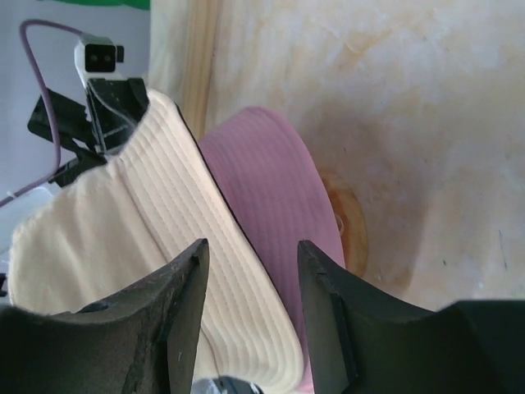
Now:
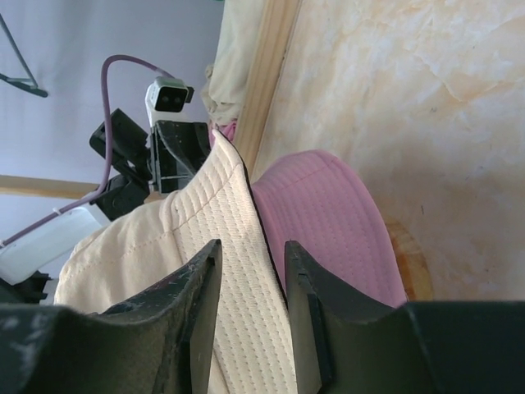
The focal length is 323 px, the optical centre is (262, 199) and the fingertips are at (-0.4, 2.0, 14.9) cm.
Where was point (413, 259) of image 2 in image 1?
[344, 192]
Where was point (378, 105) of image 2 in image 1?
[298, 76]
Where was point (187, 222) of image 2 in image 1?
[133, 166]
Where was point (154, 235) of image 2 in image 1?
[103, 183]
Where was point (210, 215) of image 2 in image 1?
[155, 157]
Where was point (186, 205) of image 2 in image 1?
[131, 154]
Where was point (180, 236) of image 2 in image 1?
[127, 178]
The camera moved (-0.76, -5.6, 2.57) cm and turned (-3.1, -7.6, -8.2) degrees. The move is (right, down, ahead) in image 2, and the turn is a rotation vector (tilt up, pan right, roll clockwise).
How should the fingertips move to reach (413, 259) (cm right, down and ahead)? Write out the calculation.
Match in image 1: (344, 192)
Lens distortion: small
Corrected for the turn = (344, 192) rotated by (3.1, 7.6, 8.2) degrees = (393, 189)
Shift in y = 189 − 259 = -70 px
Pixels from centre = 189 − 199 = -10 px
Depth = (focal length × move down − pixels from centre × move ahead) ÷ shift = (323 × (-5.6) − (-10) × 2.57) ÷ (-70) = (-1808.8 − (-25.7)) ÷ (-70) = -1783.1 ÷ (-70) = 25.5 cm
Right of the camera ≈ 12.0 cm
Down from the camera ≈ 4.8 cm
Offset = (right, down, depth) − fingertips = (12.0, 4.8, 25.5) − (-0.4, 2.0, 14.9) = (12.4, 2.8, 10.6) cm
Between the fingers? no
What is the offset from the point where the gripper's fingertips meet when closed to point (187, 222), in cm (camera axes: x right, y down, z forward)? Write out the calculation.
Match in image 1: (133, 166)
Lens distortion: small
Corrected for the turn = (133, 166) rotated by (3.1, 7.6, 8.2) degrees = (186, 135)
Shift in y = 135 − 222 = -87 px
Pixels from centre = 135 − 199 = -64 px
Depth = (focal length × move down − pixels from centre × move ahead) ÷ shift = (323 × (-5.6) − (-64) × 2.57) ÷ (-87) = (-1808.8 − (-164.48)) ÷ (-87) = -1644.32 ÷ (-87) = 18.9 cm
Right of the camera = (x − centre x) × depth ÷ focal length = (187 − 262) × 18.9 ÷ 323 = -4.4 cm
Down from the camera = (y − centre y) × depth ÷ focal length = (222 − 199) × 18.9 ÷ 323 = 1.3 cm
Offset = (right, down, depth) − fingertips = (-4.4, 1.3, 18.9) − (-0.4, 2.0, 14.9) = (-4.0, -0.7, 4.0) cm
Between the fingers? no
